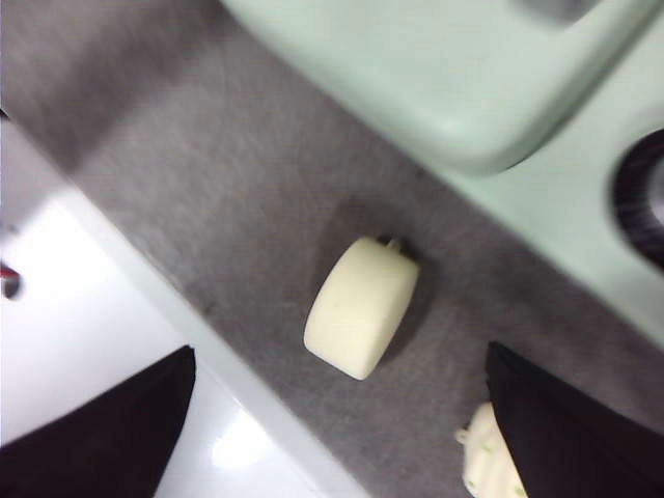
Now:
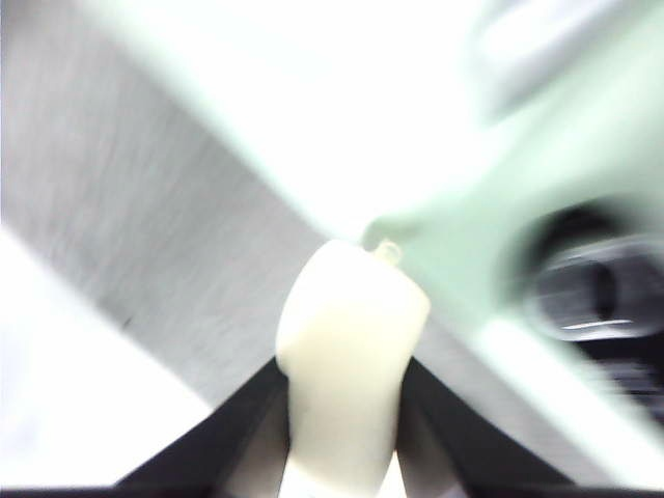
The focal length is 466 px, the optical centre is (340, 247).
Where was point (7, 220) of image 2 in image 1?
[121, 217]
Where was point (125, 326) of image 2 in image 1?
[207, 312]
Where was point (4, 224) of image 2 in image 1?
[118, 220]
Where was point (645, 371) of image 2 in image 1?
out of view
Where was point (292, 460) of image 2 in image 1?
moved
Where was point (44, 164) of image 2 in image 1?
[159, 167]
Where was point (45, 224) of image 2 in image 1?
[152, 219]
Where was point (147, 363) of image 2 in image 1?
[225, 349]
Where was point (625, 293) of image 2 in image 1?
out of view
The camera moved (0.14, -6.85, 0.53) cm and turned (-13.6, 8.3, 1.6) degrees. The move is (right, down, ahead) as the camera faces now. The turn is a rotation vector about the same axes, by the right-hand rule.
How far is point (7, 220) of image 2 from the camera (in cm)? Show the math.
Same point in image 1: (121, 217)
Lens distortion: small
Corrected for the turn = (121, 217) rotated by (13.6, -8.3, -1.6) degrees = (16, 102)
Disparity in y = 102 - 220 = -118 px
Pixels from centre = 102 - 247 = -145 px
Depth = (focal length · move down - pixels from centre · move ahead) / disparity = (466 · (-6.85) - (-145) · 0.53) / (-118) = (-3192.1 - (-76.85)) / (-118) = -3115.25 / (-118) = 26.4 cm
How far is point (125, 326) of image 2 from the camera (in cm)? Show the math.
Same point in image 1: (207, 312)
Lens distortion: small
Corrected for the turn = (207, 312) rotated by (13.6, -8.3, -1.6) degrees = (132, 206)
Disparity in y = 206 - 326 = -120 px
Pixels from centre = 206 - 247 = -41 px
Depth = (focal length · move down - pixels from centre · move ahead) / disparity = (466 · (-6.85) - (-41) · 0.53) / (-120) = (-3192.1 - (-21.73)) / (-120) = -3170.37 / (-120) = 26.4 cm
